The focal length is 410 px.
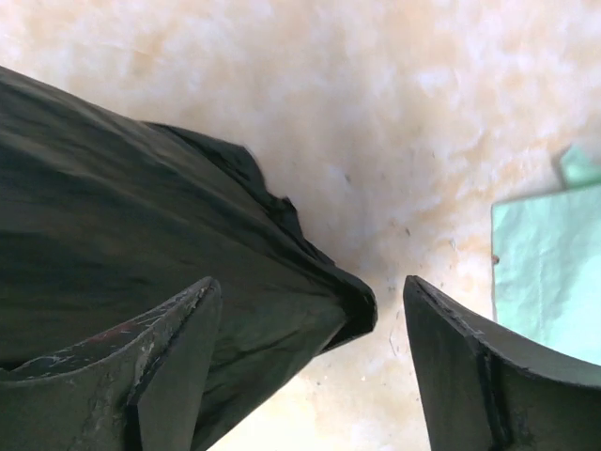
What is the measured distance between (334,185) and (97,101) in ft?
0.842

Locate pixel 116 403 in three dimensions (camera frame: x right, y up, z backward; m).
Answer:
(-0.034, -0.033, -0.075)

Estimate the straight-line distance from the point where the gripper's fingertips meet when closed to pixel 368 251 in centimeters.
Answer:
14.1

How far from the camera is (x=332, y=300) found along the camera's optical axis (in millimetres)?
240

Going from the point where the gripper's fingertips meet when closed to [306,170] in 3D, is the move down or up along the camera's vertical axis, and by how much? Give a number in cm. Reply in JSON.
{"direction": "up", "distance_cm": 6.2}

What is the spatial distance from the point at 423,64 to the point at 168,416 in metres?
0.250

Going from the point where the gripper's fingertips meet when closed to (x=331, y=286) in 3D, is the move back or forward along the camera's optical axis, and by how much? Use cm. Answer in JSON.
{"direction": "forward", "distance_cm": 9.6}

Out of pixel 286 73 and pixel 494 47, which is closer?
pixel 494 47

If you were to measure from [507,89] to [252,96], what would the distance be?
0.183m

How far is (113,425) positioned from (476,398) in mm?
71

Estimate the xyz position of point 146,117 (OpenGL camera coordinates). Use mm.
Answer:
(-137, 96, -369)

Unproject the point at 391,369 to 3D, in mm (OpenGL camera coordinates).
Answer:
(63, -100, -279)

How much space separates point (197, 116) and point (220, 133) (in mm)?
28

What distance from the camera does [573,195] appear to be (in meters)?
0.210

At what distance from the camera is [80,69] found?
15.91 inches

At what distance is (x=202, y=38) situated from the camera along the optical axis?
34.0 cm

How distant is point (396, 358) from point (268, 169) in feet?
0.550

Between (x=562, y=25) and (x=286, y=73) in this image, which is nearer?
(x=562, y=25)

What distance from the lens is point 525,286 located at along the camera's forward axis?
22.8 cm

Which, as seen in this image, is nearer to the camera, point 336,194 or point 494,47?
point 494,47

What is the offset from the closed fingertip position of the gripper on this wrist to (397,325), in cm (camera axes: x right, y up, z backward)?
(6.3, -4.7, -12.7)

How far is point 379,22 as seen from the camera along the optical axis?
274mm

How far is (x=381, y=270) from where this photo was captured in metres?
0.279

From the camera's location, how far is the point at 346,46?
0.935 feet

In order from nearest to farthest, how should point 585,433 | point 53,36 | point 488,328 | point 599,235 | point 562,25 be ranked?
point 585,433 → point 488,328 → point 599,235 → point 562,25 → point 53,36

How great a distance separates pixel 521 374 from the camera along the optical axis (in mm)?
64

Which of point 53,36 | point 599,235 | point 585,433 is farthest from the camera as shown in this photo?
point 53,36
